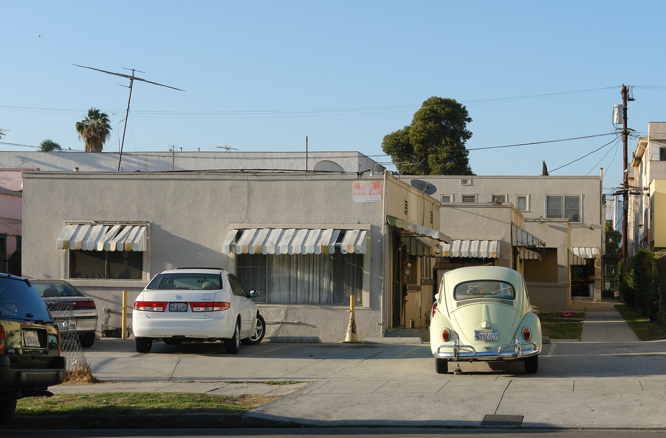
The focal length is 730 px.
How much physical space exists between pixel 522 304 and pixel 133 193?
429 inches

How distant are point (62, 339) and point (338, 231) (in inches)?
310

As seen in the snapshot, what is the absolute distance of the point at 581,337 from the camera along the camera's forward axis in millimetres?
19469

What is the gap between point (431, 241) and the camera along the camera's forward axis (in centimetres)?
2275

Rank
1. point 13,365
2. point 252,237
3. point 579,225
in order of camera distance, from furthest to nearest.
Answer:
point 579,225 → point 252,237 → point 13,365

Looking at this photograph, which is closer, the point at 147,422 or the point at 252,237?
the point at 147,422

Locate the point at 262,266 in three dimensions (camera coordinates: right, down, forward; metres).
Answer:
(-1.79, 1.19, 18.39)

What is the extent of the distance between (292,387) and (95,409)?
293cm

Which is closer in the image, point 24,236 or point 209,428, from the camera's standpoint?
point 209,428

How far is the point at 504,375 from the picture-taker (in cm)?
1175

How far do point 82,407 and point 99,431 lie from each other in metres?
0.63

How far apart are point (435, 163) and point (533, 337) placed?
48065 millimetres

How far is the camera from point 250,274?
18422mm

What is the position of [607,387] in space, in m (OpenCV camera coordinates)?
(3.70, 2.28, 9.80)

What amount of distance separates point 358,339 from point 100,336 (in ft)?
21.6

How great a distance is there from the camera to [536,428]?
307 inches

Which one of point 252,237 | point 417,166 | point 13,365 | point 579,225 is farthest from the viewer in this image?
point 417,166

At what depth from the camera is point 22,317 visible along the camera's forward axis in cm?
780

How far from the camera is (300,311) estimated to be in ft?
58.8

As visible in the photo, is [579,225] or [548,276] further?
[579,225]

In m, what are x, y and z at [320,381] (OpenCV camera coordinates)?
(-0.19, 2.48, 11.10)

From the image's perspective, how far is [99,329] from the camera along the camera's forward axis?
61.3ft

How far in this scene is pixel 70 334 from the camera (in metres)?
12.0
